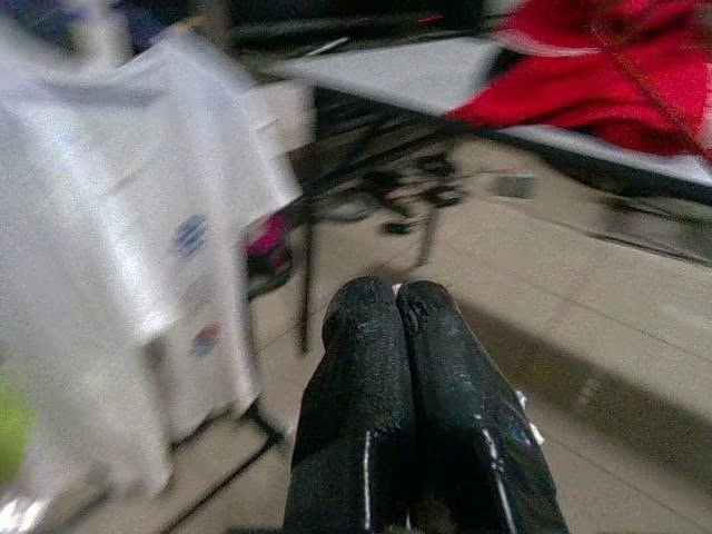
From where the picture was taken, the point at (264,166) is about 536 millimeters away.
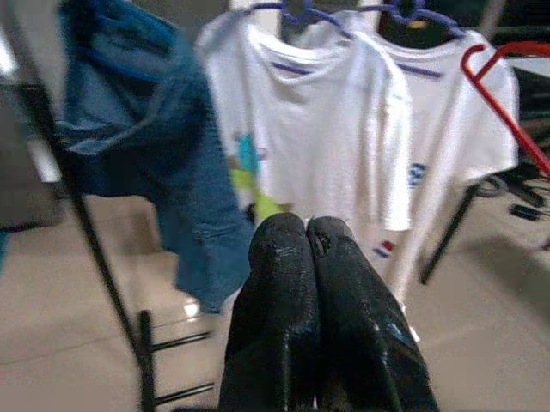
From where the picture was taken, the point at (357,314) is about 60 millimeters away.
